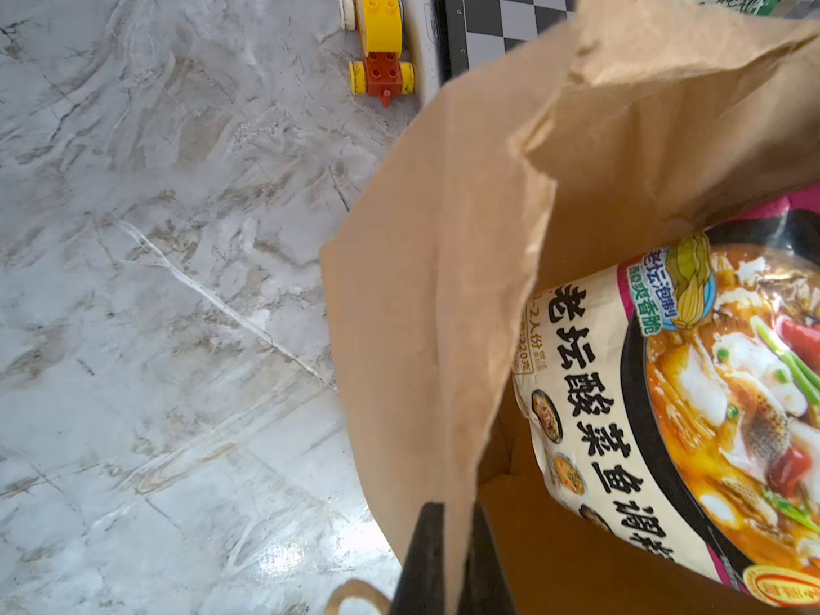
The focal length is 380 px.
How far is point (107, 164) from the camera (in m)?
0.32
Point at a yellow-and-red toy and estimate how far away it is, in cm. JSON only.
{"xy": [380, 77], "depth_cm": 35.5}
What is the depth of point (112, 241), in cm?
31.2
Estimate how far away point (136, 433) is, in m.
0.30
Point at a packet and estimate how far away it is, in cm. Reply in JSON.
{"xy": [756, 384], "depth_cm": 11.9}
